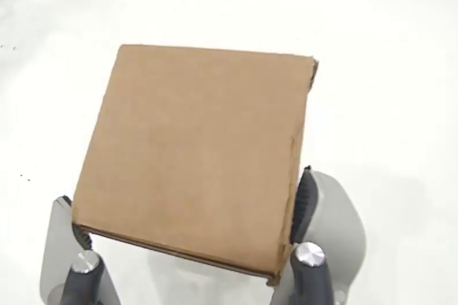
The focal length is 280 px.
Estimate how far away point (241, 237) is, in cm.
8.9
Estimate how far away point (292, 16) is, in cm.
22.9
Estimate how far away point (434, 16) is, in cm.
19.7
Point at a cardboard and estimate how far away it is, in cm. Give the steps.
Location: (193, 160)
Edge pixels: (91, 138), (298, 169)
Size in pixels = sqrt((298 - 91)^2 + (169 - 138)^2) = 209 px
Physical size ≈ 7.9 cm
Distance = focal length * physical size / size in pixels = 280 * 7.9 / 209 = 10.6 cm
